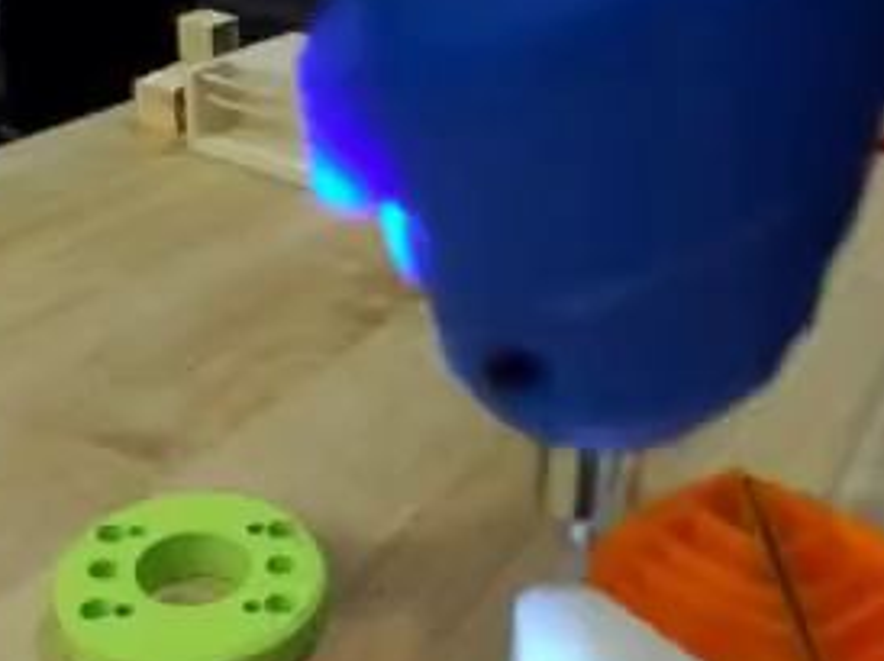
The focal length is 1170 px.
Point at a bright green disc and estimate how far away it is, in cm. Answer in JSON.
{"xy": [195, 572], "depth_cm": 40.9}
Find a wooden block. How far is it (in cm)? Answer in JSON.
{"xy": [208, 27], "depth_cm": 78.2}
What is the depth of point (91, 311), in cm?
56.6
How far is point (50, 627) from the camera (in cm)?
39.0
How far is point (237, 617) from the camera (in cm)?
37.1
